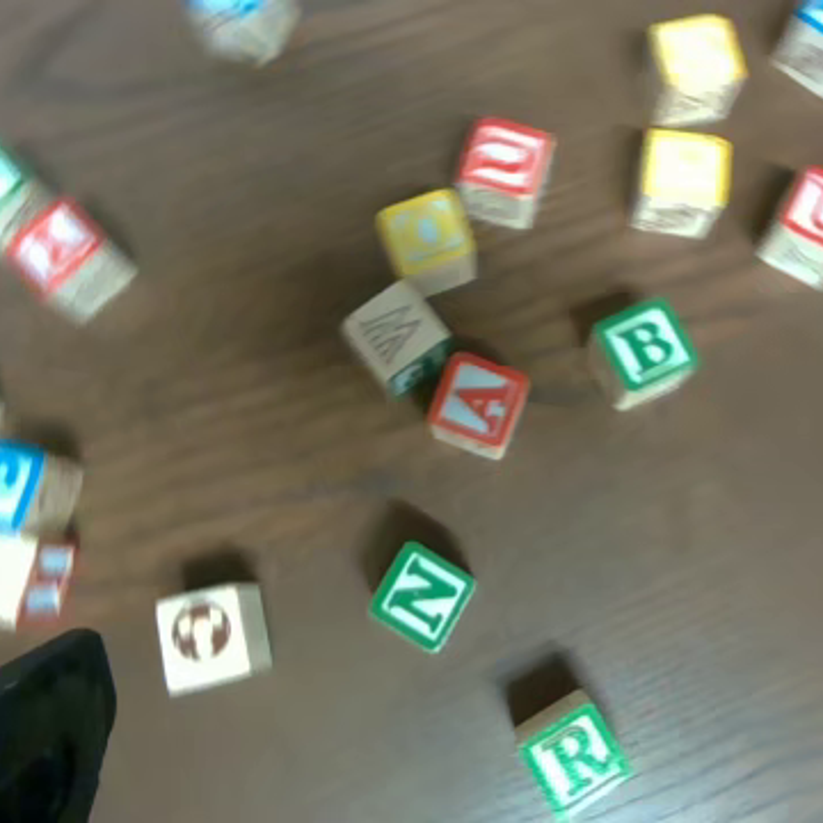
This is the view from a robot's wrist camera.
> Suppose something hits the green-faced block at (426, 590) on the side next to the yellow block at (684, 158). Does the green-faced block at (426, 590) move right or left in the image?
left
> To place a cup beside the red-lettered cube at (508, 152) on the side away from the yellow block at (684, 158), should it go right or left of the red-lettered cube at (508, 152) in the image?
left
